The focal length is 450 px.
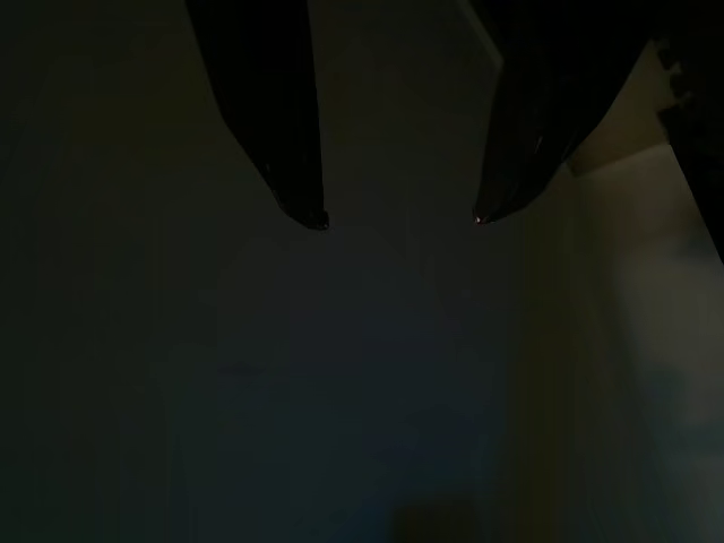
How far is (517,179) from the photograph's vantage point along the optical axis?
3.47 inches

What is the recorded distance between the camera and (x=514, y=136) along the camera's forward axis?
87 millimetres

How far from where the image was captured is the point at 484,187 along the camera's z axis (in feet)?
0.355
